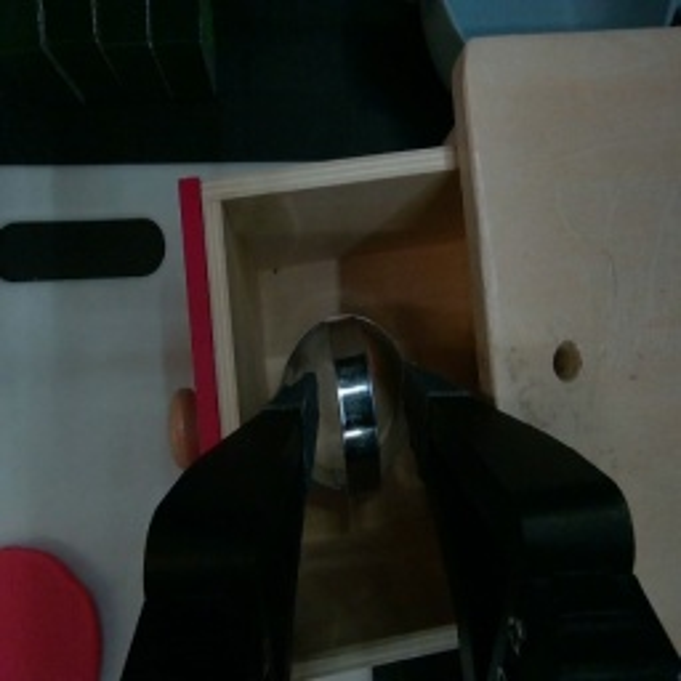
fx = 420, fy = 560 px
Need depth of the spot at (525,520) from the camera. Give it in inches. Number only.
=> 2.8
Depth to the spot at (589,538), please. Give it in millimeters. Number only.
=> 70
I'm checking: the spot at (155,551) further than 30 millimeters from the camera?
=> yes
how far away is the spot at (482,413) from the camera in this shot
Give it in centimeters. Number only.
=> 10.1
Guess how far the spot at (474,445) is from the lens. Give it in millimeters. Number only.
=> 89
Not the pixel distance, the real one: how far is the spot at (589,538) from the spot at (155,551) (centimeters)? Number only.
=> 7.4
